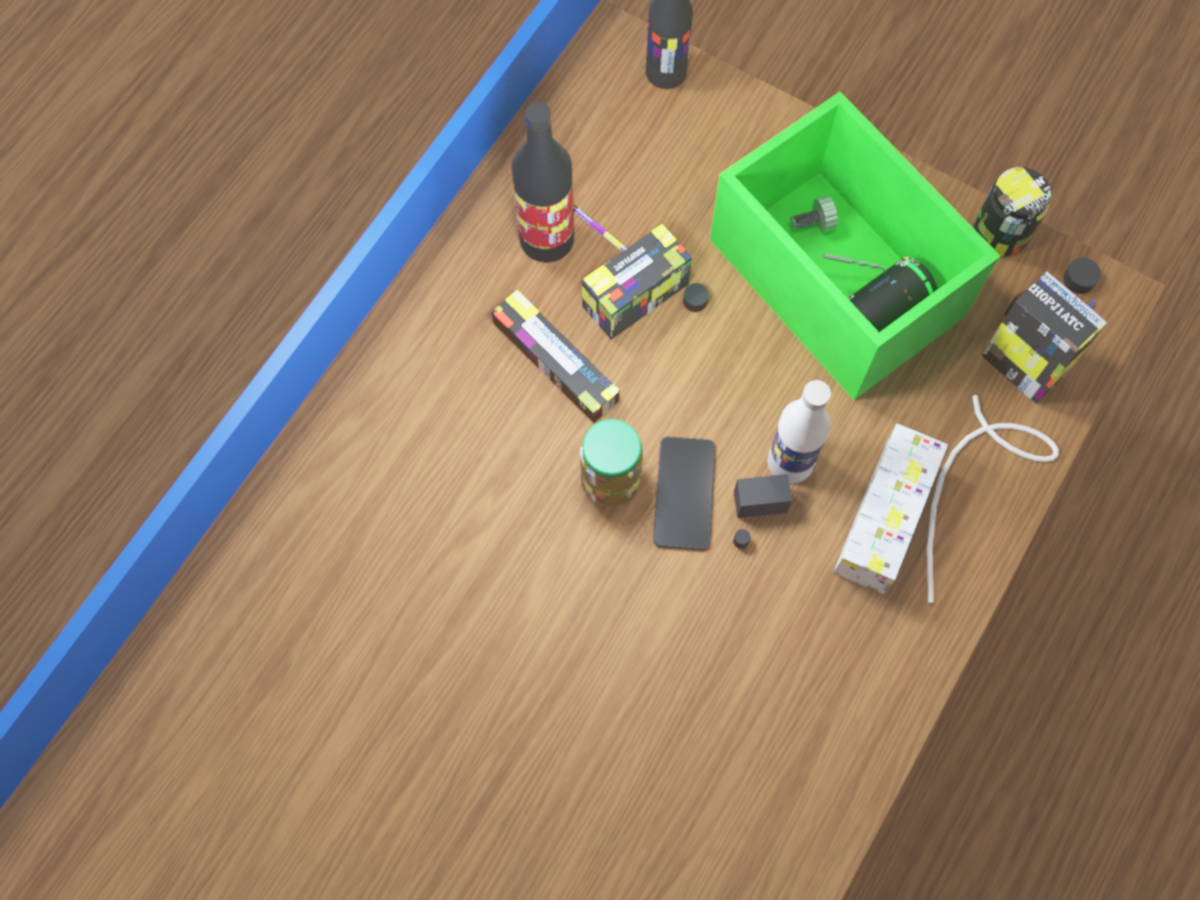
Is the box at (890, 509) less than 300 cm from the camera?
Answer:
yes
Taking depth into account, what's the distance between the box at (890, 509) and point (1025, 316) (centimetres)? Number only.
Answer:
29
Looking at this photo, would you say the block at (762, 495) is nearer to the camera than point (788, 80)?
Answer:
yes
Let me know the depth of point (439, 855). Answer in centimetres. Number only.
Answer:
163
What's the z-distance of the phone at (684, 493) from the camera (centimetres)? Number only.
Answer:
178
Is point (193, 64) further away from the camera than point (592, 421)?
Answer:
yes
